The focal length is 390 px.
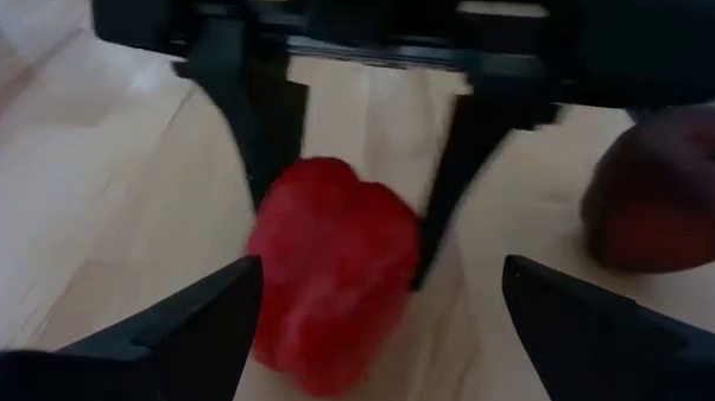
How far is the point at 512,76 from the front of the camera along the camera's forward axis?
4.08 inches

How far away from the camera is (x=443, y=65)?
0.402ft

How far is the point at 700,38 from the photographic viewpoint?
0.082 metres

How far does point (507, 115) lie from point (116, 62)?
0.330 metres

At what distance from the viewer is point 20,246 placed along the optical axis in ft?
0.611

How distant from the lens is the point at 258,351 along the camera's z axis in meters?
0.124

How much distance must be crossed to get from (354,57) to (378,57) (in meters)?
0.010

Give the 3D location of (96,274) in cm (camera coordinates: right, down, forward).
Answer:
(-12.3, 3.5, 17.7)

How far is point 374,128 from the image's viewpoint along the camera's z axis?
26.5 centimetres

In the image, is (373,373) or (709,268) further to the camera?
(709,268)

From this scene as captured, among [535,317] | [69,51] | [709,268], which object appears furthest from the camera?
[69,51]

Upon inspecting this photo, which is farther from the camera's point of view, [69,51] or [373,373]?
[69,51]

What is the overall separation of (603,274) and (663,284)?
2.8 cm

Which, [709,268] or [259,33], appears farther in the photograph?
[709,268]

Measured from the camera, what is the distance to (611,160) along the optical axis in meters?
0.172

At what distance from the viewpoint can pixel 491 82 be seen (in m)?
0.104

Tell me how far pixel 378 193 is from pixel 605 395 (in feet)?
0.276

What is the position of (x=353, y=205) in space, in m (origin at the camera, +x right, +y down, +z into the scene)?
(-0.001, 0.002, 0.130)

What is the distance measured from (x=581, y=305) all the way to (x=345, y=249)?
0.218 ft

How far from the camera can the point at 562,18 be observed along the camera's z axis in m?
0.095

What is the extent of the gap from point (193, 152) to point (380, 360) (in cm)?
17.0

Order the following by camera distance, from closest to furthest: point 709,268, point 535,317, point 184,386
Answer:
1. point 184,386
2. point 535,317
3. point 709,268

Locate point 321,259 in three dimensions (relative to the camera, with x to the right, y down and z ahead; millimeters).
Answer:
(-11, 19, 121)
